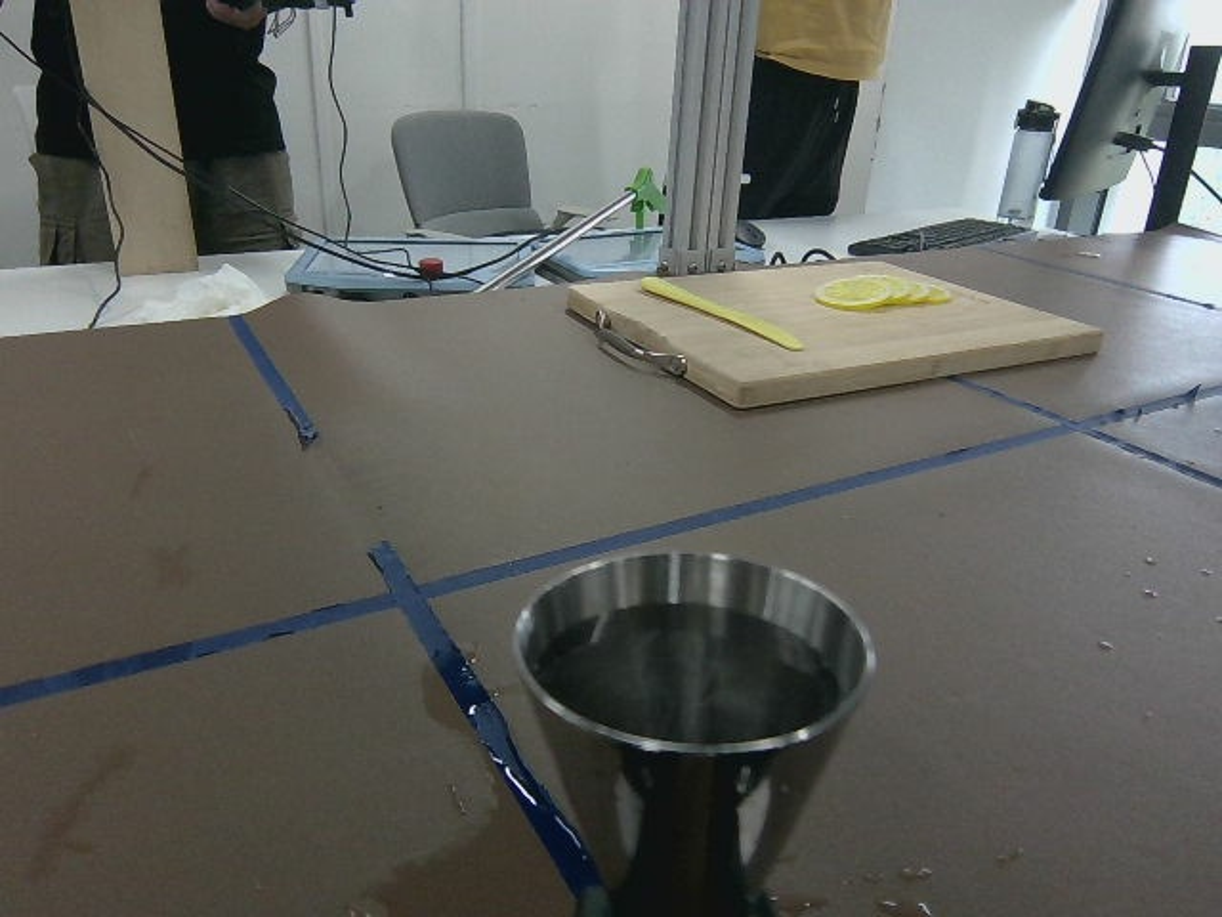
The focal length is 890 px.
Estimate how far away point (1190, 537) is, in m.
0.404
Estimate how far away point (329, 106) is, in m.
2.380
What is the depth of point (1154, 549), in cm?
39.4
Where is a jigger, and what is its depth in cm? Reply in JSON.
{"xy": [697, 682], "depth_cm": 12.8}
